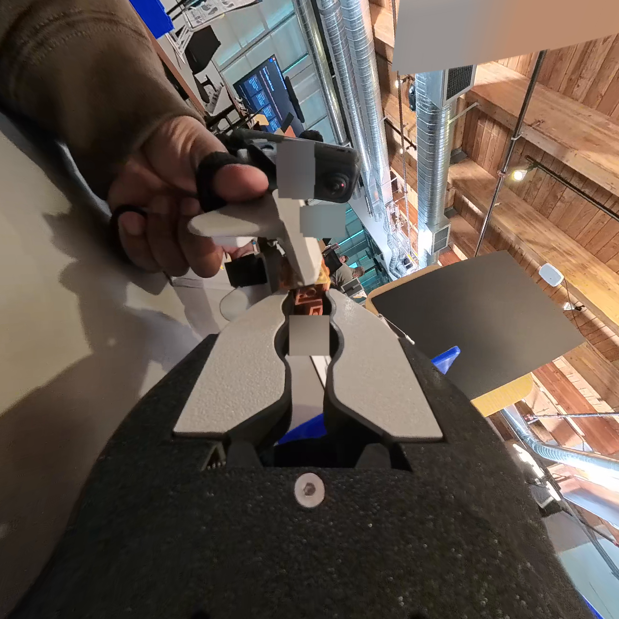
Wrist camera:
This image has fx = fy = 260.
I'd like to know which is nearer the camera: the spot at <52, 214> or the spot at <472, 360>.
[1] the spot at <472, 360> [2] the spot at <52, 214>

2

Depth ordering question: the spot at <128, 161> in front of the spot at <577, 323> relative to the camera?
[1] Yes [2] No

1

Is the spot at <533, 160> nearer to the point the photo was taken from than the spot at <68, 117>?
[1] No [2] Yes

1

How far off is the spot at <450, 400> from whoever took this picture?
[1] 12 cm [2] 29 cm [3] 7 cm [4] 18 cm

3

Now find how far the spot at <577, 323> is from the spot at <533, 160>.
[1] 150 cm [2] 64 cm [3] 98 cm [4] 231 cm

4

